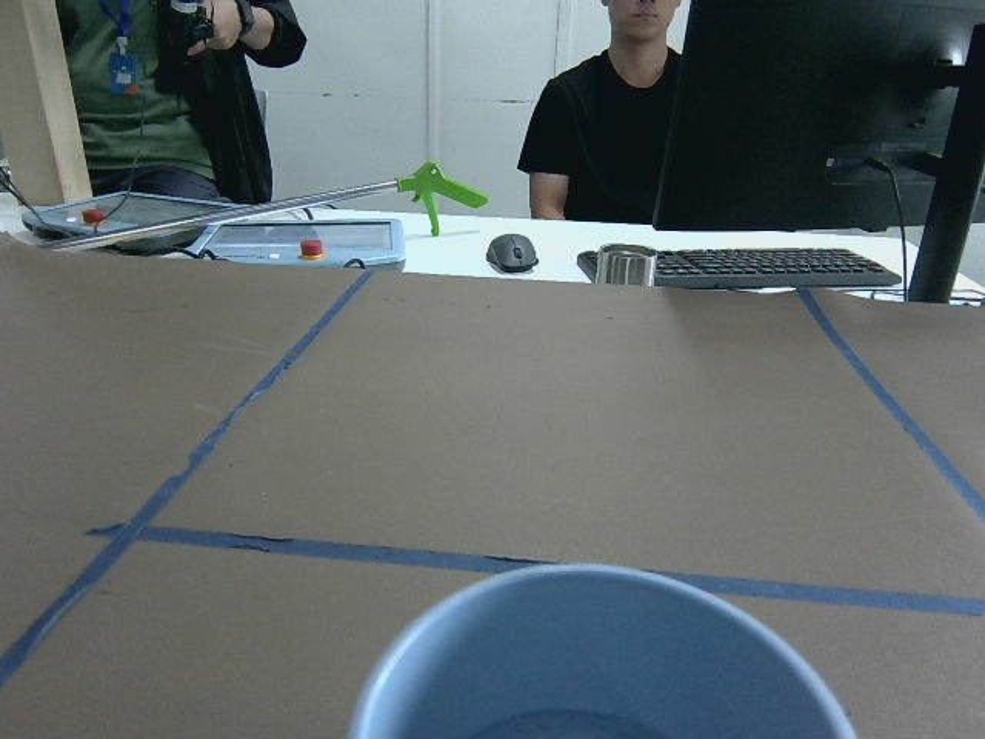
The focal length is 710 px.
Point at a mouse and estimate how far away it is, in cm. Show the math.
Position in the image: (511, 253)
Edges: (487, 253), (534, 253)
Size in the image = 534 − 487 = 47 px
True size ≈ 7.2 cm
Distance = focal length × true size / size in the image = 710 × 7.2 / 47 = 108.8 cm
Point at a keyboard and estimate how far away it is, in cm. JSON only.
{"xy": [693, 268], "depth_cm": 99.7}
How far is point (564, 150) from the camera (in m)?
1.626
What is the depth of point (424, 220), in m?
1.292
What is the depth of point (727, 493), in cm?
35.9
